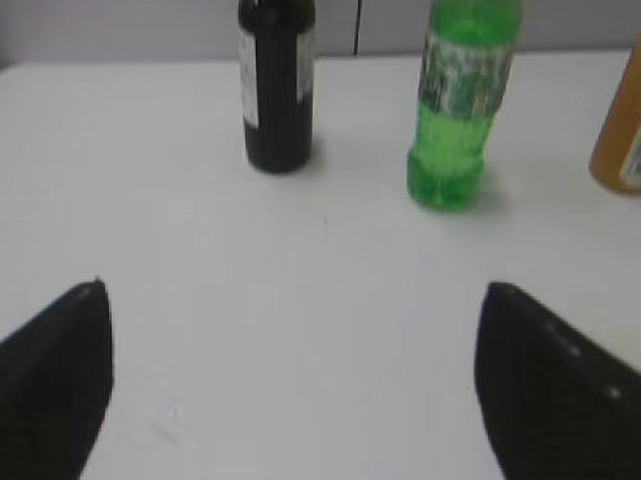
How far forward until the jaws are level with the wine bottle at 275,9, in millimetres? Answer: The wine bottle at 275,9: 364 millimetres.
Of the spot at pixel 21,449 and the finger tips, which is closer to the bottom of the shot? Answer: The spot at pixel 21,449 is closer to the bottom edge than the finger tips.
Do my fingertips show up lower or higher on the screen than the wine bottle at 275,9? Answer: In the image, the fingertips appear lower than the wine bottle at 275,9.
